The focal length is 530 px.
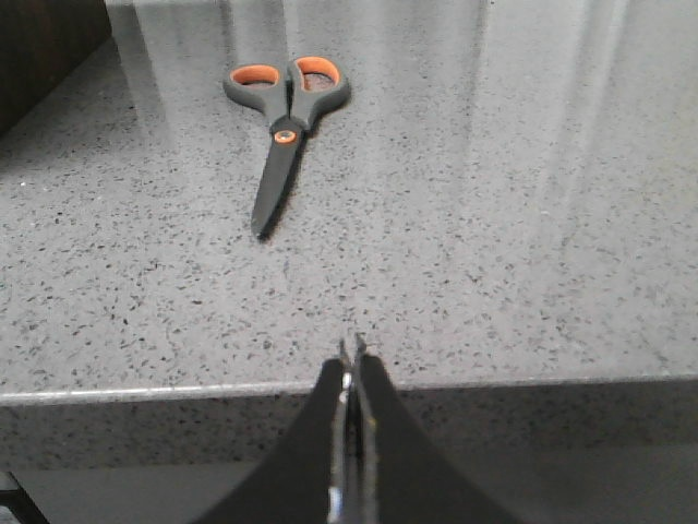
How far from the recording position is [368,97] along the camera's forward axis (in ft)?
1.120

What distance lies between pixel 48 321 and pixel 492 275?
16.0 cm

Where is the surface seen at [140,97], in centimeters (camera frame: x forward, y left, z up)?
(34.1, 13.5, 9.7)

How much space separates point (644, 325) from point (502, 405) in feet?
0.192

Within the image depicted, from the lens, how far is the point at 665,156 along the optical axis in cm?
27.6

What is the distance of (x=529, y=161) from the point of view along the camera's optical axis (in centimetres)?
27.3

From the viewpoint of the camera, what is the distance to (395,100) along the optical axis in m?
0.336

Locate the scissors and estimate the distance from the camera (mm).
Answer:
[287, 132], 280 mm

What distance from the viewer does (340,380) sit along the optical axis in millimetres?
100

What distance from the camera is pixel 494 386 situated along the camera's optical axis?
16.4 cm

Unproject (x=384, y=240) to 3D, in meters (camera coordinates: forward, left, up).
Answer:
(0.221, -0.013, 0.004)

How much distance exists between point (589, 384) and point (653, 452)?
4.2cm

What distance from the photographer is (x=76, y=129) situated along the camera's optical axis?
305 mm

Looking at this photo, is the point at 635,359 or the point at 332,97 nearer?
the point at 635,359

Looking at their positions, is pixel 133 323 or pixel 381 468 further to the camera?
pixel 133 323

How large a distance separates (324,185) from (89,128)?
0.487 ft

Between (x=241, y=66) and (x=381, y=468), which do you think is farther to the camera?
(x=241, y=66)

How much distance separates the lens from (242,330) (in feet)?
0.598
